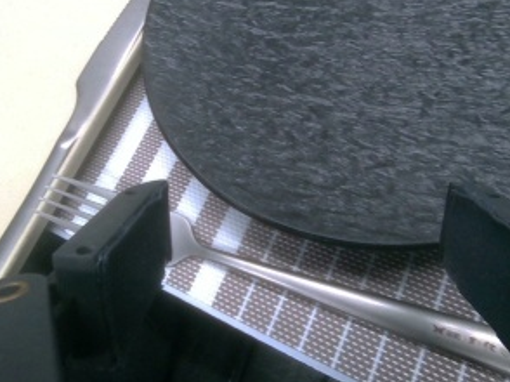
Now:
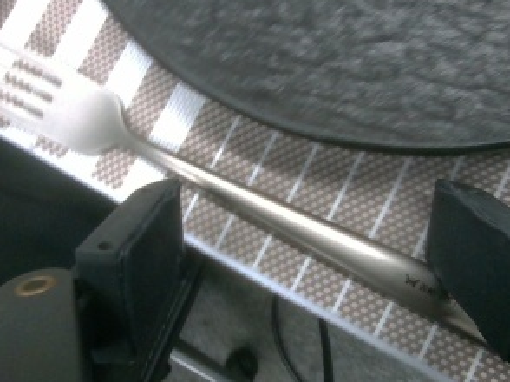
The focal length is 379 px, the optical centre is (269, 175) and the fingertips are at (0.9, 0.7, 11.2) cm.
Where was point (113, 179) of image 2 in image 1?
[186, 282]
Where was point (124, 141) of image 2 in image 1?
[195, 252]
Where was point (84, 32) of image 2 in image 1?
[158, 174]
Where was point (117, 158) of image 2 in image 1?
[188, 266]
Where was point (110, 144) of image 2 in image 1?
[183, 255]
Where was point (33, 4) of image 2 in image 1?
[121, 158]
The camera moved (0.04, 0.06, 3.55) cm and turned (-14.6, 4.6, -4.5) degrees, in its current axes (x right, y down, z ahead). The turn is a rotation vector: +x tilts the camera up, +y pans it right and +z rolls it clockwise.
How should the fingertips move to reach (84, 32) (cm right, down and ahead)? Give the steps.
Same point in image 1: (158, 174)
Lens distortion: small
Corrected for the turn = (158, 174) rotated by (14.6, -4.6, 4.5) degrees = (123, 63)
Parallax in x = 123 - 84 = 39 px
Pixels from centre = 123 - 269 = -146 px
Depth = (focal length × move right - pixels from centre × move ahead) / parallax = (379 × 0.04 - (-146) × 3.55) / 39 = (15.16 - (-518.3)) / 39 = 533.46 / 39 = 13.7 cm
Right of the camera = (x - centre x) × depth / focal length = (84 - 269) × 13.7 / 379 = -6.7 cm
Down from the camera = (y - centre y) × depth / focal length = (32 - 175) × 13.7 / 379 = -5.2 cm
From the fingertips = (right, down, depth) - fingertips = (-6.7, -5.2, 13.7) - (0.9, 0.7, 11.2) = (-7.6, -5.9, 2.5) cm
Between the fingers? no
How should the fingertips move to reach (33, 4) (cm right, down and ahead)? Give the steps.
Same point in image 1: (121, 158)
Lens distortion: small
Corrected for the turn = (121, 158) rotated by (14.6, -4.6, 4.5) degrees = (82, 41)
Parallax in x = 82 - 33 = 49 px
Pixels from centre = 82 - 269 = -187 px
Depth = (focal length × move right - pixels from centre × move ahead) / parallax = (379 × 0.04 - (-187) × 3.55) / 49 = (15.16 - (-663.85)) / 49 = 679.01 / 49 = 13.9 cm
Right of the camera = (x - centre x) × depth / focal length = (33 - 269) × 13.9 / 379 = -8.7 cm
Down from the camera = (y - centre y) × depth / focal length = (4 - 175) × 13.9 / 379 = -6.3 cm
From the fingertips = (right, down, depth) - fingertips = (-8.7, -6.3, 13.9) - (0.9, 0.7, 11.2) = (-9.6, -7.0, 2.7) cm
Between the fingers? no
